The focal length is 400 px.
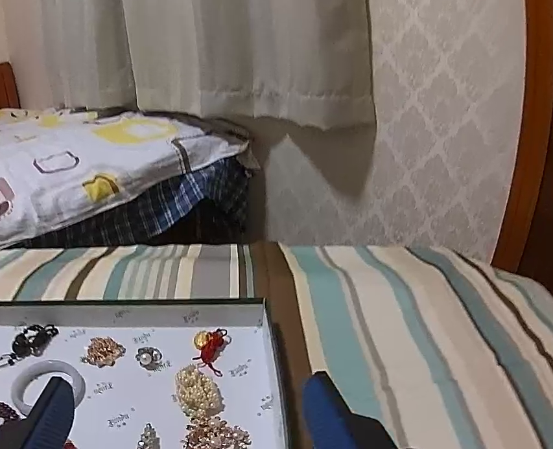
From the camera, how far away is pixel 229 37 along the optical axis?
95.9 centimetres

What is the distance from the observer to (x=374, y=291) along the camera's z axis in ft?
1.553

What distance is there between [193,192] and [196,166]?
0.289 feet

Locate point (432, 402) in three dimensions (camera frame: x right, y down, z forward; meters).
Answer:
(0.151, 0.153, 0.319)

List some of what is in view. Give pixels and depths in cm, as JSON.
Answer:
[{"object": "striped cloth", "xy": [426, 332], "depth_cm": 41.3}]

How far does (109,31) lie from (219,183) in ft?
2.496

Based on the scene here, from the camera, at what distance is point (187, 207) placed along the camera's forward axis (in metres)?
0.958

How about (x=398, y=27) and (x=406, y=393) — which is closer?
(x=406, y=393)

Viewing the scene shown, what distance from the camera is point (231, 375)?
0.338 metres

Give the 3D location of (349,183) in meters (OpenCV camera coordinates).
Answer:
(0.185, -0.106, 0.992)

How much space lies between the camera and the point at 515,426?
28.9 cm

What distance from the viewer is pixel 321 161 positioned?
1022mm

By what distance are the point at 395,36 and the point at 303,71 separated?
229 millimetres

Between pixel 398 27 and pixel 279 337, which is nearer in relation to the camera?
pixel 279 337

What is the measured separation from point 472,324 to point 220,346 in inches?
11.84

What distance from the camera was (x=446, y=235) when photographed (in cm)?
86.5

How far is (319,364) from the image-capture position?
35.8 centimetres

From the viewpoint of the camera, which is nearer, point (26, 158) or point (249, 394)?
point (249, 394)
